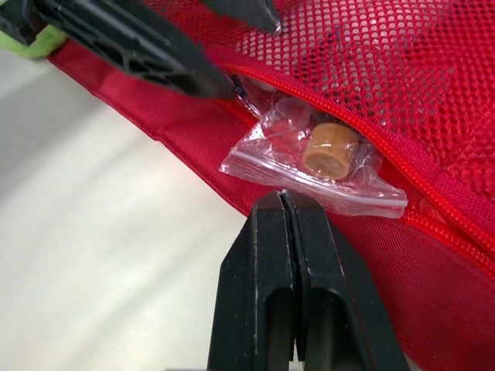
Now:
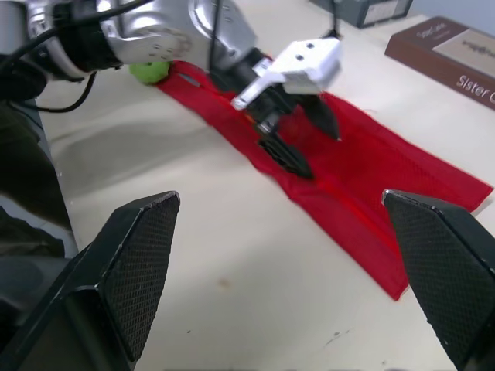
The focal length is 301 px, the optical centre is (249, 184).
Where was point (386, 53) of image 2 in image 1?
out of view
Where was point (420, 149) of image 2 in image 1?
out of view
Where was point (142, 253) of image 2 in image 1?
on the gripper
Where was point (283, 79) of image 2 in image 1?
out of view
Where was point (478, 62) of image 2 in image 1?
out of view
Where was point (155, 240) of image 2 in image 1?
on the gripper
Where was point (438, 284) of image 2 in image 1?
on the gripper
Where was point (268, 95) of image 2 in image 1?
out of view
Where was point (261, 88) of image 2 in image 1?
out of view
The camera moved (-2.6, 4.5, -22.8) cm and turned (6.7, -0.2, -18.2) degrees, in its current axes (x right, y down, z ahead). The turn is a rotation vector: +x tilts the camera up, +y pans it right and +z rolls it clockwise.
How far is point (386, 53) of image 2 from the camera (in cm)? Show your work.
In image 1: out of view, so can't triangulate
Depth ≈ 51.2 cm
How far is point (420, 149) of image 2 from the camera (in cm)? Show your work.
In image 1: out of view, so can't triangulate
Depth ≈ 36.2 cm
